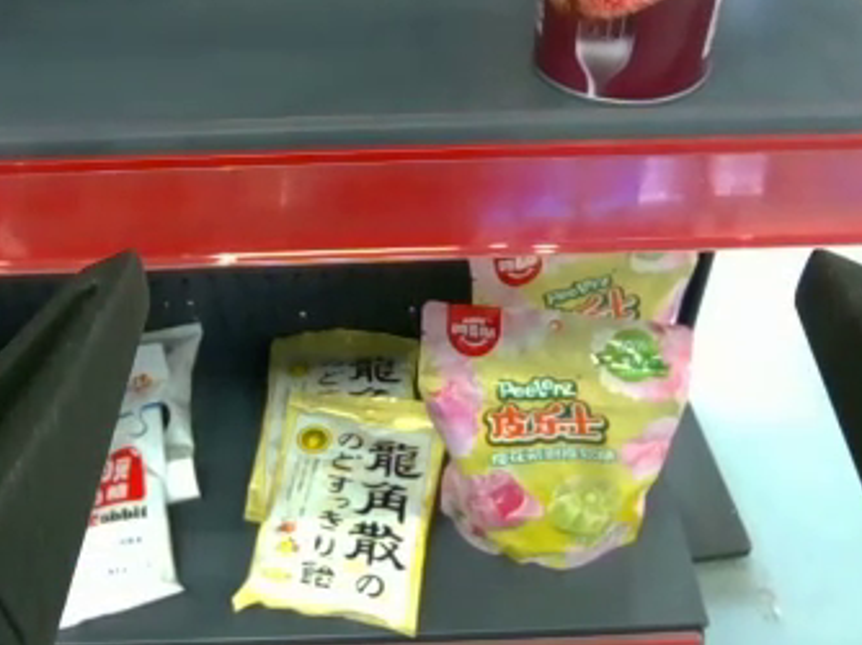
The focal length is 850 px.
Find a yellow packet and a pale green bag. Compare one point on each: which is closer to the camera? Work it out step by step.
Yellow packet: at (370, 481), depth ~ 65.6 cm
Pale green bag: at (574, 424), depth ~ 55.4 cm
Comparison: 55.4 < 65.6
Answer: pale green bag
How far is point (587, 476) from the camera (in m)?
0.58
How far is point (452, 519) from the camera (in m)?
0.66
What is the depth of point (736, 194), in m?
0.29
